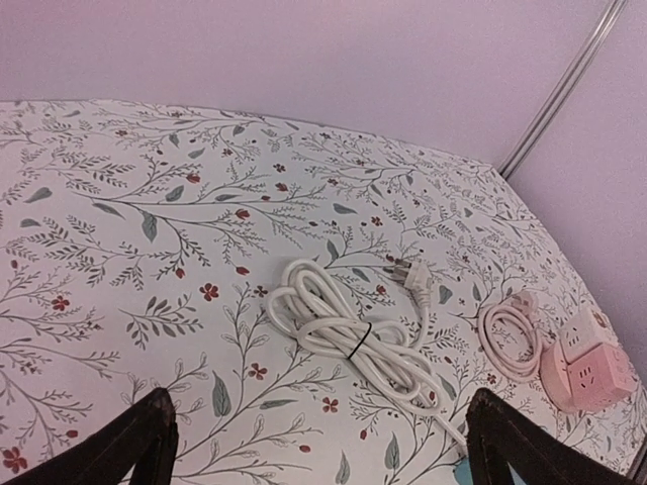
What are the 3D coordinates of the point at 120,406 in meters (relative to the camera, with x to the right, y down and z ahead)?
(-0.136, 0.115, 0.189)

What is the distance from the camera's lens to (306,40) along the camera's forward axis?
45.0 cm

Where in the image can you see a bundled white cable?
(344, 328)

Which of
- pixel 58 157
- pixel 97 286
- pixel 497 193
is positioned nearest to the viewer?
pixel 97 286

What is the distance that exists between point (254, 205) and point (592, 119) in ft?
2.549

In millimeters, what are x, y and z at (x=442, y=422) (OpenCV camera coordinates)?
(107, 163, 261)

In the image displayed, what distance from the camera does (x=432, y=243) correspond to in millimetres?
449

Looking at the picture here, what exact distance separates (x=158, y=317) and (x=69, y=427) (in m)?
0.112

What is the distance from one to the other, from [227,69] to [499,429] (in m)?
0.511

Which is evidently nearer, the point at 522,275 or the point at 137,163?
the point at 137,163

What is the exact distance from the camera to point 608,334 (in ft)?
1.009

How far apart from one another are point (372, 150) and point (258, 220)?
298 millimetres

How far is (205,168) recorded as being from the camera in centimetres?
38.7

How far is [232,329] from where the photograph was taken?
264mm

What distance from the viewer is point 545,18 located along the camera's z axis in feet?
1.628

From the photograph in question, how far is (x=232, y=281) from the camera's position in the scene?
0.297 m

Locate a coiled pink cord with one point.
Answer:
(514, 338)

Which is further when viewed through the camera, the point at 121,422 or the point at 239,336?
the point at 239,336

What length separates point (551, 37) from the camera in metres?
0.537
